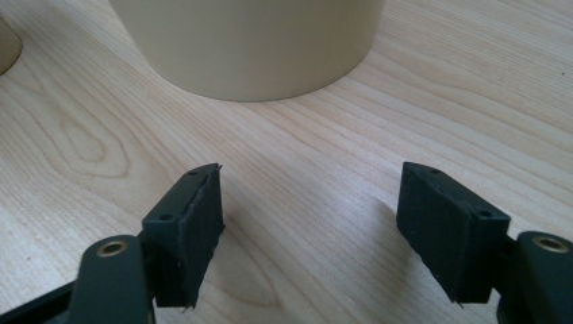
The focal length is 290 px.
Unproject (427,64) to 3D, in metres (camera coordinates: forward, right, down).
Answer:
(0.148, 0.072, -0.049)

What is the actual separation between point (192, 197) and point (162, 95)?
8.8 cm

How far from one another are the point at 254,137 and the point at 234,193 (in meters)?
0.027

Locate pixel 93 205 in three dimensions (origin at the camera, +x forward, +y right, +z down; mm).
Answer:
(109, -72, 16)

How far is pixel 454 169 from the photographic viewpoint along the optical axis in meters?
0.117

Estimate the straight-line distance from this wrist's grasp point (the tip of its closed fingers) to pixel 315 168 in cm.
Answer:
0.7

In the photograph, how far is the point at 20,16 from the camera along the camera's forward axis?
6.59 inches

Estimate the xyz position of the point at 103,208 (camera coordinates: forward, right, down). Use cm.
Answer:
(10.8, -6.8, 1.7)

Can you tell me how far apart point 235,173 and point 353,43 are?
0.251 ft

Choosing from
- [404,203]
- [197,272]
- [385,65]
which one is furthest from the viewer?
[385,65]

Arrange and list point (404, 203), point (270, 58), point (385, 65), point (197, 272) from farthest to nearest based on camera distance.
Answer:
point (385, 65) > point (270, 58) > point (404, 203) > point (197, 272)

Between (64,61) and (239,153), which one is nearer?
(239,153)

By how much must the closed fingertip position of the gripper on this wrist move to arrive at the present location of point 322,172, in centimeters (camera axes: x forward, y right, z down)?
(0.4, 0.5, -0.2)

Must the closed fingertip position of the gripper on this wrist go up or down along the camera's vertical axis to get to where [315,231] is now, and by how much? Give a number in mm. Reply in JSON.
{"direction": "down", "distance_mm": 18}

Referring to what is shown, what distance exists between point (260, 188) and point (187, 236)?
53mm

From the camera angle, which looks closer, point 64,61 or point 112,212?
point 112,212

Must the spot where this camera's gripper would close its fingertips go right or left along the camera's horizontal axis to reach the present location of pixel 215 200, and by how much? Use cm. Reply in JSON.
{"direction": "left", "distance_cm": 2.8}

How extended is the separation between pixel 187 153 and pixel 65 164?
4.9 centimetres

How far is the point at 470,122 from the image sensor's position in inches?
5.07

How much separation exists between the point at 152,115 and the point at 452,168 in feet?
0.424

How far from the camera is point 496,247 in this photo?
0.208 feet

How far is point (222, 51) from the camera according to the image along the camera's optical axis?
0.111 m

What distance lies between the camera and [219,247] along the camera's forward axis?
0.101 metres

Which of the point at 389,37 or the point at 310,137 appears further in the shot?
the point at 389,37

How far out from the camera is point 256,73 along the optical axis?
120 mm

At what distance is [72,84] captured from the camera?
14.0 cm

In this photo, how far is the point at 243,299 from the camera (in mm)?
93
